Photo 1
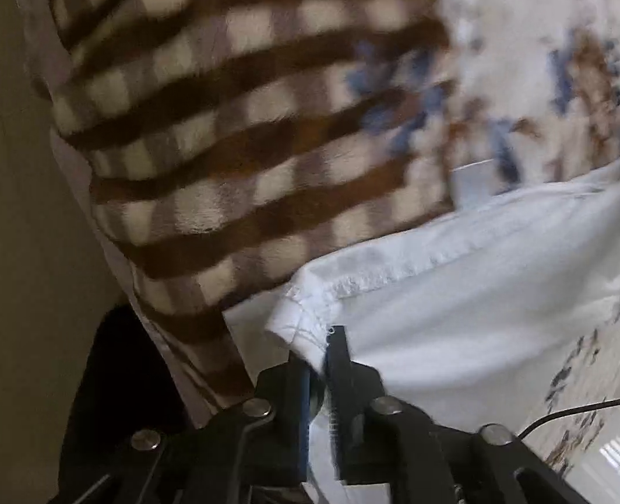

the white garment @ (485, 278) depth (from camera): 7 inches
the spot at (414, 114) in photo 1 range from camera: 6 inches
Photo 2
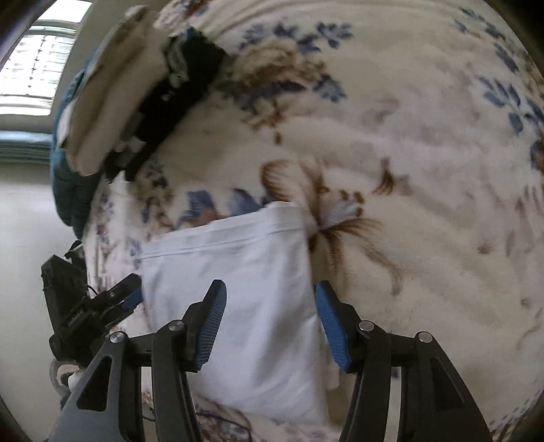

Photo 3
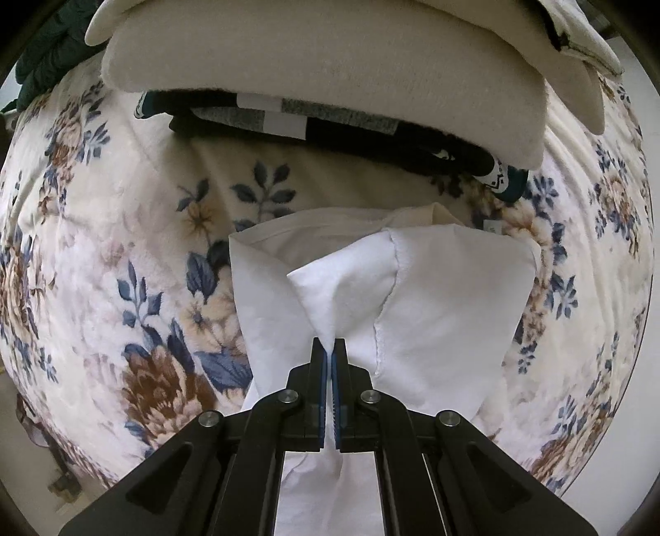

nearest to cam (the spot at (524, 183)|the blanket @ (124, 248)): the spot at (524, 183)
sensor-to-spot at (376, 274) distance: 6 inches
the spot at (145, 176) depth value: 8 inches
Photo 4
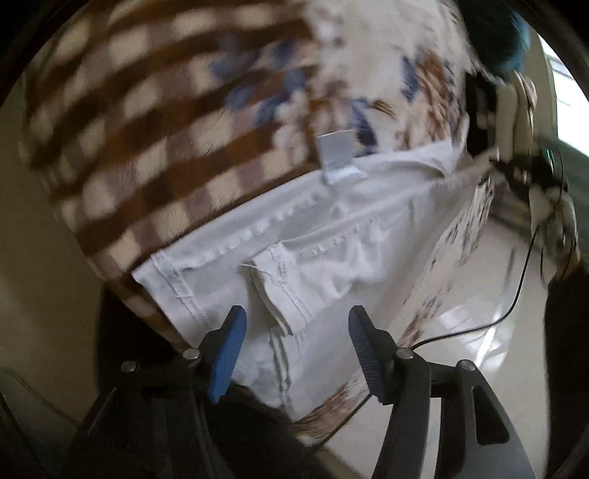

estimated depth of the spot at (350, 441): 24 inches
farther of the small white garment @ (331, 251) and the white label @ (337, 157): the small white garment
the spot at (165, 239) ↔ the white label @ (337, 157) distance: 5 inches
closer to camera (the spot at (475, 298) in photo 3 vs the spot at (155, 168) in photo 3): the spot at (475, 298) in photo 3
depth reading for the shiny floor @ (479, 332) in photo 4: 31 inches
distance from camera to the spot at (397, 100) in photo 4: 7 inches
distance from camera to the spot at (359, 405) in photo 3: 3 inches
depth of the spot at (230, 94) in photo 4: 3 inches
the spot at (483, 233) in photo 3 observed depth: 6 inches
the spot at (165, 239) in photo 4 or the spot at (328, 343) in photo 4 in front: the spot at (165, 239) in photo 4
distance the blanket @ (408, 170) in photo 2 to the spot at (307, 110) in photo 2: 5 inches
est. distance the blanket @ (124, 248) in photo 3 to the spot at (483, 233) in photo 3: 13 inches
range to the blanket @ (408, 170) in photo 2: 5 inches
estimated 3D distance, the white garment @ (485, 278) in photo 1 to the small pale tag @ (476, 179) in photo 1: 2 inches
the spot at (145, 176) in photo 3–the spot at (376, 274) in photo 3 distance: 9 inches
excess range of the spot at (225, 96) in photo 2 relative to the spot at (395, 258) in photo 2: 5 inches
